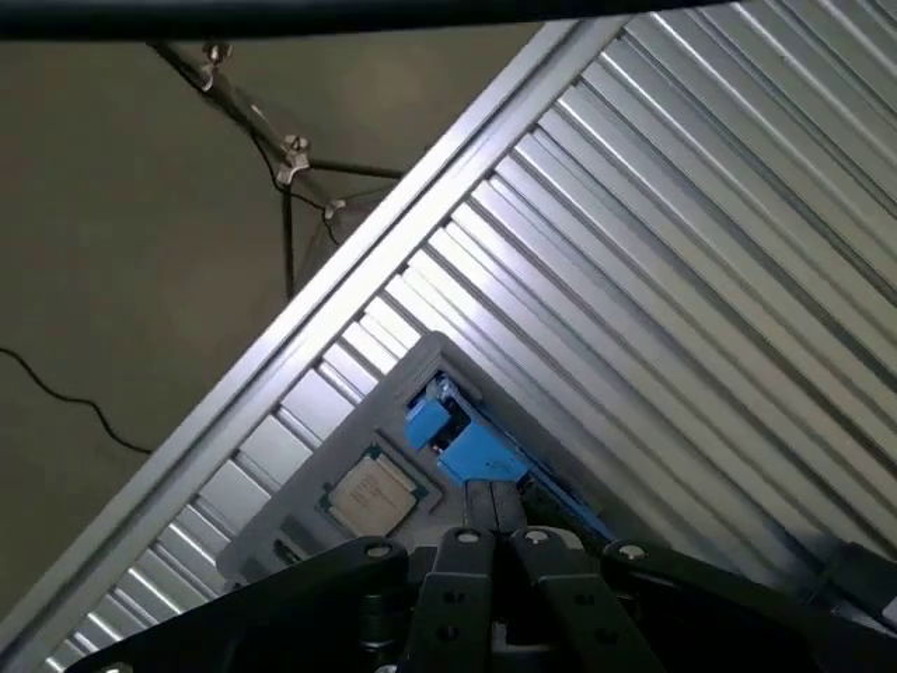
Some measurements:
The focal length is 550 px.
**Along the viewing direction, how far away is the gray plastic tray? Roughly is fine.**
The camera is 334mm from the gray plastic tray.

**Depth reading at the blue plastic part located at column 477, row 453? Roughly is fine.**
It's about 187mm away.

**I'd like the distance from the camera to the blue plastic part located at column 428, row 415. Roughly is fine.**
Its depth is about 184mm.

